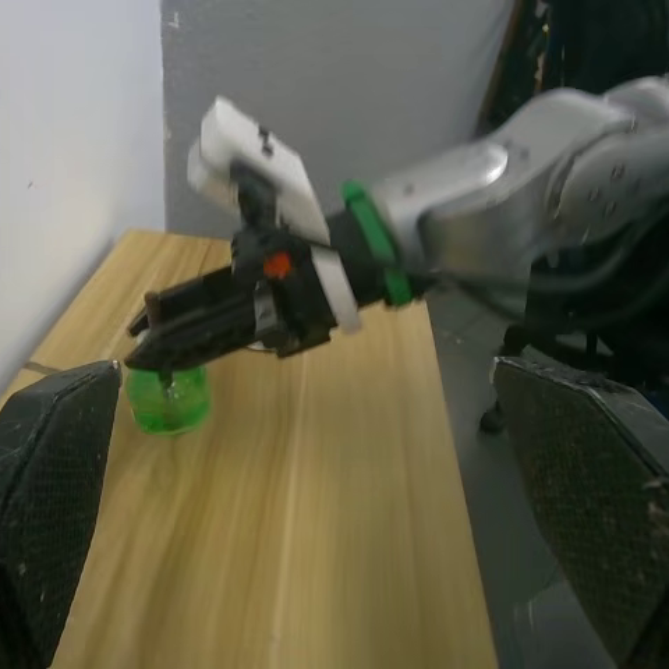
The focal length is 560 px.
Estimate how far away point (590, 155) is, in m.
0.231
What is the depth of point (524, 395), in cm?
9.2
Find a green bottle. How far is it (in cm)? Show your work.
Position in the image: (169, 404)
Edge pixels: (129, 404), (210, 399)
Apparent size = sqrt((210 - 129)^2 + (404 - 399)^2) = 81 px
Actual size ≈ 4.9 cm
Distance = focal length * actual size / apparent size = 560 * 4.9 / 81 = 33.9 cm
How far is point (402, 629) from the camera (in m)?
0.251
